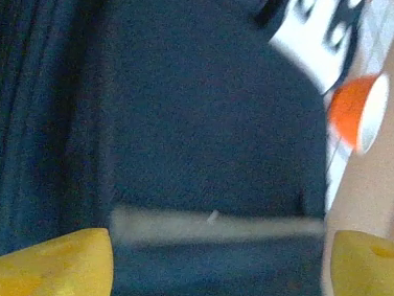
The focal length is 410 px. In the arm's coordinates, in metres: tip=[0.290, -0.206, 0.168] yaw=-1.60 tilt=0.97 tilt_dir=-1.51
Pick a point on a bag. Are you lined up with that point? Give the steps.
Bag: at (204, 157)
Going straight down, the gripper lands at: (22, 149)
Error right in the picture ~ 0.067 m
Error up in the picture ~ -0.027 m
Picture right, in the arm's axes = (cos(yaw), sin(yaw)) = (cos(-1.60), sin(-1.60)) = (-0.029, -1.000)
Picture up, in the arm's axes = (-sin(yaw), cos(yaw)) = (1.000, -0.029)
Move = error right * picture right + error up * picture up = 0.067 * (-0.029, -1.000) + (-0.027) * (1.000, -0.029) = (-0.029, -0.066) m
New position = tip + move = (0.290, -0.206) + (-0.029, -0.066) = (0.261, -0.272) m
Distance to move = sqrt((-0.029)**2 + (-0.066)**2) = 0.072 m
Lined up (within 0.02 m)? 0.072 >= 0.02, so no
